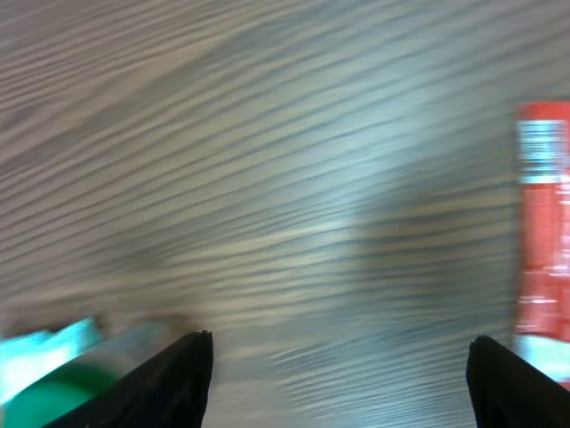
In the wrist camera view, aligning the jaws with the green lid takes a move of 0.118 meters left and 0.068 meters down.
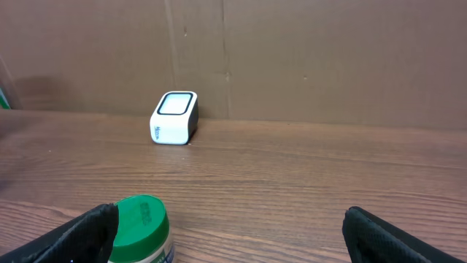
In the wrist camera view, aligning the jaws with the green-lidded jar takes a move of 0.080 meters left and 0.108 meters down.
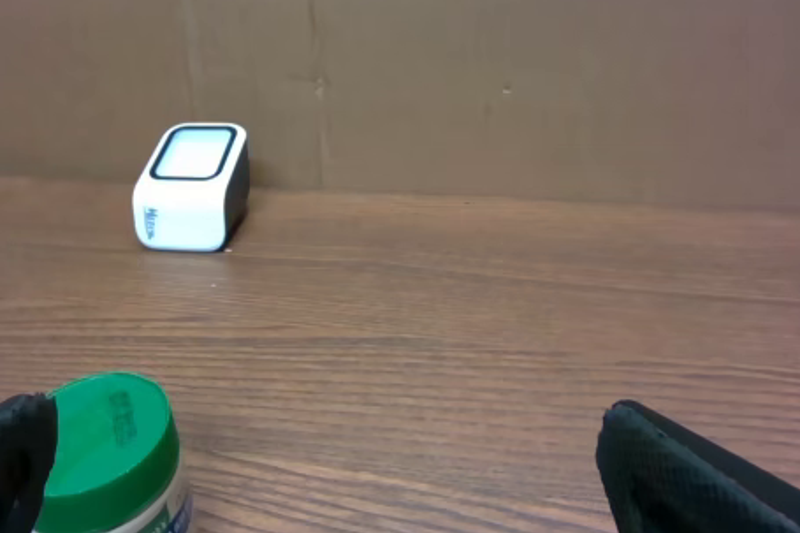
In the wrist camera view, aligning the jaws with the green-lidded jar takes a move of 0.080 meters left and 0.111 meters down.
